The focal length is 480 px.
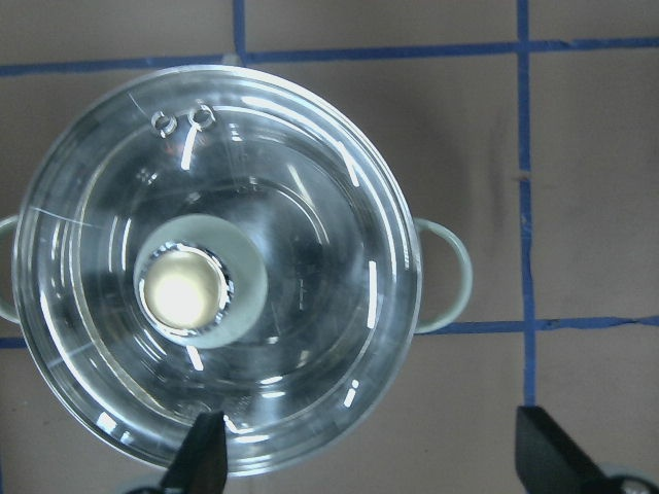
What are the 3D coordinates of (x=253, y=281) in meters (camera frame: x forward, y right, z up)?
(0.247, -0.043, -0.020)

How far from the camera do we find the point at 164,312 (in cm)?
22.1

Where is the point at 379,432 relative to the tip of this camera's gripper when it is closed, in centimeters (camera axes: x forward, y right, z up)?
(26.3, 2.8, -10.8)

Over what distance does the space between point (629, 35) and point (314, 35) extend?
0.878ft

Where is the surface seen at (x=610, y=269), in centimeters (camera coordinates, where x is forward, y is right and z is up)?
(41.2, 23.8, -2.2)

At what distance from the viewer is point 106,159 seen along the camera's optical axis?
11.93 inches

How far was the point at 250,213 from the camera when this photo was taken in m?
0.378

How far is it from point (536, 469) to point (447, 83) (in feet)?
1.119

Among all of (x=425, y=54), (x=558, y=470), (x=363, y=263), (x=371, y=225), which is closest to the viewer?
(x=558, y=470)

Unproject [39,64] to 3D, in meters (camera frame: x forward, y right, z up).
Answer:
(0.407, -0.255, 0.155)

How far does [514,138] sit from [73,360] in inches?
14.65

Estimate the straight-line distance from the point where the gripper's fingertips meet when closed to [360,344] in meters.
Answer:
0.149

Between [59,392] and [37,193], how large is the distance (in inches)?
4.68

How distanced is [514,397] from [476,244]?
0.140 m

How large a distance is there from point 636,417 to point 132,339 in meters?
0.426

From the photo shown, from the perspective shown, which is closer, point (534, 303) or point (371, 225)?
point (371, 225)

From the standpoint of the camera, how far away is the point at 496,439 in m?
0.421

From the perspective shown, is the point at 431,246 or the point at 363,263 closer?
the point at 363,263

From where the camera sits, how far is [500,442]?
1.380 ft

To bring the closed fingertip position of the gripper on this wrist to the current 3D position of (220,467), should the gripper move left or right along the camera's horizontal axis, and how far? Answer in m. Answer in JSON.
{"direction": "left", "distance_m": 0.044}

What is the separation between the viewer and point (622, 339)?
0.415 m

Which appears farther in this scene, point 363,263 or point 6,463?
point 6,463

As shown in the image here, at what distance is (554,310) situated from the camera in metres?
0.415

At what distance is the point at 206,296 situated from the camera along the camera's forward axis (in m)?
0.221

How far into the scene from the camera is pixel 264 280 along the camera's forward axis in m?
0.253

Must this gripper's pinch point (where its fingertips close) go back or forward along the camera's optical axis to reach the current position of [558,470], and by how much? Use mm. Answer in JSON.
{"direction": "back", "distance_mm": 42}

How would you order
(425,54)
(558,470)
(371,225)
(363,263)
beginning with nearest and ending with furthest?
1. (558,470)
2. (371,225)
3. (363,263)
4. (425,54)
